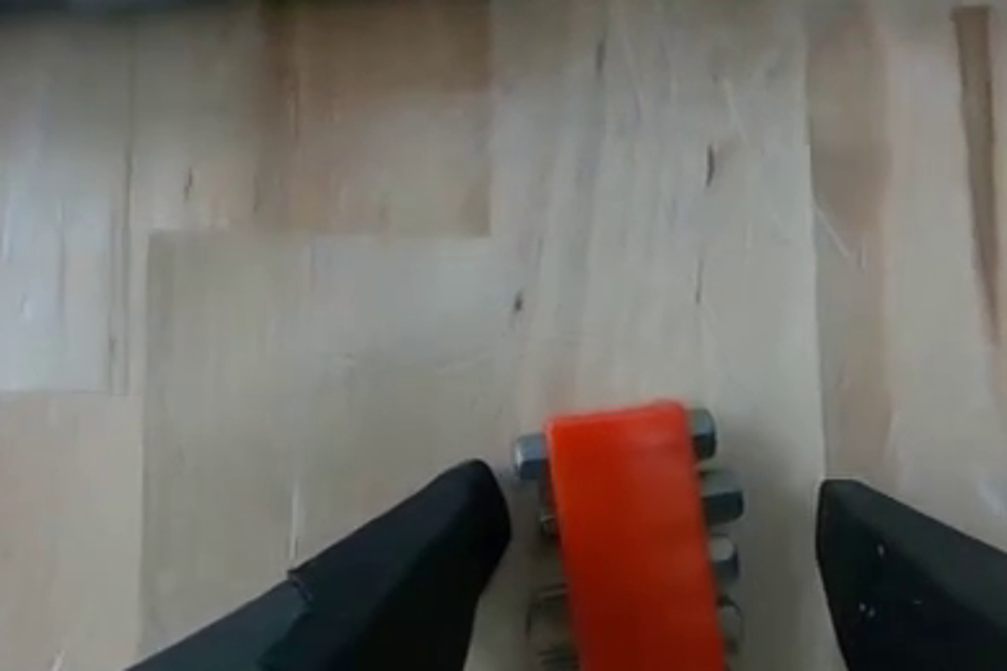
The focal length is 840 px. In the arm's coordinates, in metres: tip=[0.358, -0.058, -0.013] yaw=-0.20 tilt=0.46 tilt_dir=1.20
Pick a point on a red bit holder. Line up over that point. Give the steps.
Red bit holder: pixel (638, 610)
Where the gripper would land: (646, 516)
Offset right in the image ≈ -0.003 m
Offset up in the image ≈ -0.009 m
Image right, in the arm's axes = (cos(yaw), sin(yaw)) = (cos(-0.20), sin(-0.20)) = (0.980, -0.199)
Image up, in the arm's axes = (-sin(yaw), cos(yaw)) = (0.199, 0.980)
Move = offset right × image right + offset up × image up = -0.003 × (0.980, -0.199) + (-0.009) × (0.199, 0.980) = (-0.005, -0.008) m
New position = tip + move = (0.358, -0.058) + (-0.005, -0.008) = (0.353, -0.066) m
Length of the move = √((-0.005)² + (-0.008)²) = 0.009 m
Lined up already (within 0.02 m)? 0.009 < 0.02, so yes
